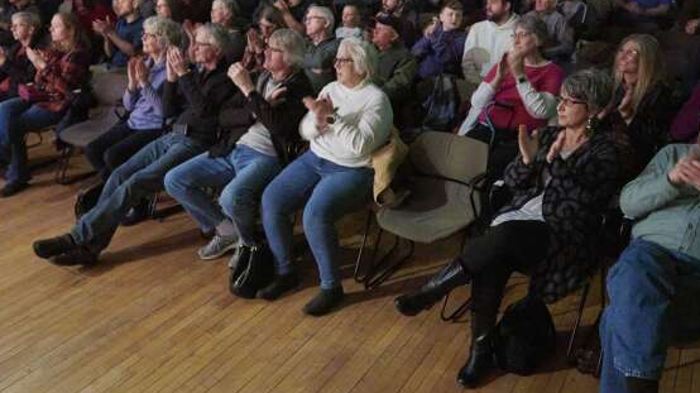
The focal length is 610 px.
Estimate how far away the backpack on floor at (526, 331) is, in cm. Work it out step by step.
Edge pixels: (526, 296), (526, 375)
Physical size ≈ 31.9 cm
Size in pixels = 375 - 296 = 79 px
Distance = focal length × physical size / size in pixels = 610 × 31.9 / 79 = 246.3 cm
